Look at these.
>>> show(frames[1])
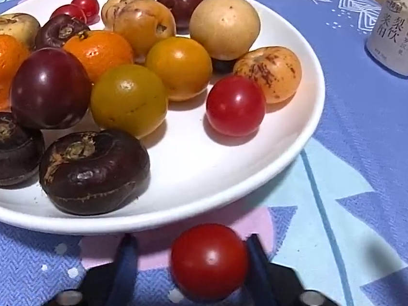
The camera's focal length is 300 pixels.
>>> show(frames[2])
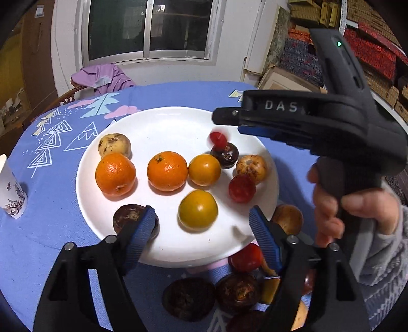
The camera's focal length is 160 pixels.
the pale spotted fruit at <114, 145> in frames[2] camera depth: 17.0 cm
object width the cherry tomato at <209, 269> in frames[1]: 3.1 cm
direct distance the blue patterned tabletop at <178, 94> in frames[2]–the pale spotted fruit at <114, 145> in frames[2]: 28.4 cm
